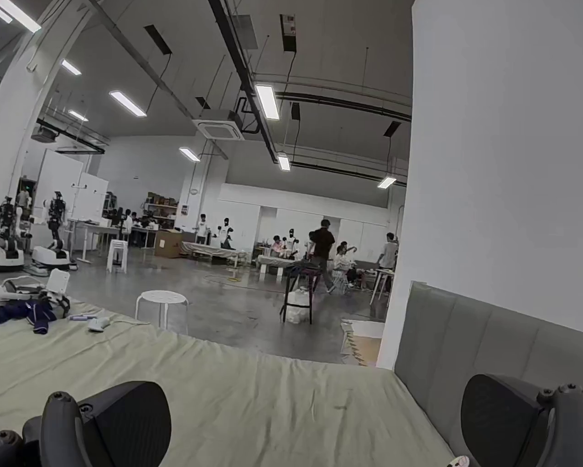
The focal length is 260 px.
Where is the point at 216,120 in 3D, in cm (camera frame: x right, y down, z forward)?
(-170.0, -253.4, 539.1)

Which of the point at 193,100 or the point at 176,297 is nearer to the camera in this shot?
the point at 176,297

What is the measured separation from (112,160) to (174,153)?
2923 millimetres

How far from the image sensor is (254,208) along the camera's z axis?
333.77 inches

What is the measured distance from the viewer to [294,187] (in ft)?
28.13

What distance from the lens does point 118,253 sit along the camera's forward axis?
427.0 centimetres

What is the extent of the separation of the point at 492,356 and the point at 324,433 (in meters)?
0.43

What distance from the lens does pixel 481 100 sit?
0.68 meters

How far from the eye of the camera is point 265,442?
449 millimetres

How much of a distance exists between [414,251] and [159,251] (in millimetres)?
7666

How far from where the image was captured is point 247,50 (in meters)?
5.36

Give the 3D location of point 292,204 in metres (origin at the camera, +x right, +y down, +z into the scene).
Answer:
(0.016, -0.937, 8.428)

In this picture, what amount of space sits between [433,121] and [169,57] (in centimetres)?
734.9

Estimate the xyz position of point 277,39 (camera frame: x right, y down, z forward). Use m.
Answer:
(-0.423, -4.418, 4.907)

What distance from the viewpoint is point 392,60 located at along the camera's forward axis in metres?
4.80

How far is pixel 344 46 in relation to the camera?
4786mm

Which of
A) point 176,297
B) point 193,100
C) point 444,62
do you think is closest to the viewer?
point 444,62

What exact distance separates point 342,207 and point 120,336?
26.076ft

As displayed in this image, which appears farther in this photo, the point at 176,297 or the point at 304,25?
the point at 304,25

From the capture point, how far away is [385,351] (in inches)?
51.10

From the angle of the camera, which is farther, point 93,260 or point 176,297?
point 93,260

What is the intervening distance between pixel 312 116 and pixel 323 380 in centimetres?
861.5

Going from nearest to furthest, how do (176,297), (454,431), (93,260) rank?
(454,431), (176,297), (93,260)
